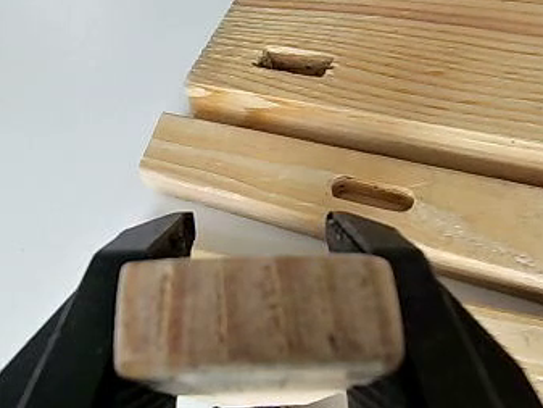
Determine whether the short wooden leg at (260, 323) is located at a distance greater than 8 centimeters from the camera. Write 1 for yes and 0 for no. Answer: 0
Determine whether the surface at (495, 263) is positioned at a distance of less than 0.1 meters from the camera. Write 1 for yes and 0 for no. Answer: 0
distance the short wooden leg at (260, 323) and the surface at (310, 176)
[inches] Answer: Looks like 5.6 inches.
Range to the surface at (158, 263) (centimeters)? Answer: Around 6.3 centimeters.
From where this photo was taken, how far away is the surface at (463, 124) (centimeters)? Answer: 18.6 centimeters, roughly.
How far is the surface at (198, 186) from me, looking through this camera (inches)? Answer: About 8.4 inches.
